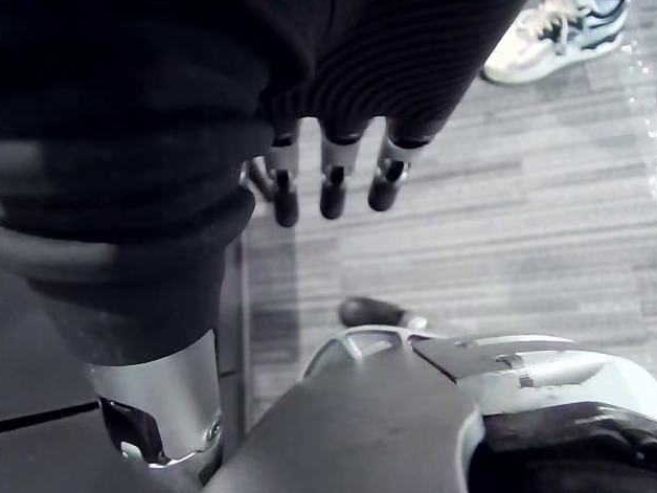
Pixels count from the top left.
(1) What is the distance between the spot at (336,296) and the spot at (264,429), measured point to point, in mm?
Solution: roughly 500 mm
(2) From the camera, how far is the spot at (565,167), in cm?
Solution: It's 54.0 cm away.
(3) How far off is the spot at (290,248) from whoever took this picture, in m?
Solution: Somewhere near 0.633 m.
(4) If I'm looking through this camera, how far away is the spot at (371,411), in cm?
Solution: It's about 10.2 cm away.
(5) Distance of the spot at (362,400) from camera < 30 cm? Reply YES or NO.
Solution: YES
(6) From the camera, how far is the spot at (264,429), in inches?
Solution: It's roughly 3.5 in from the lens.
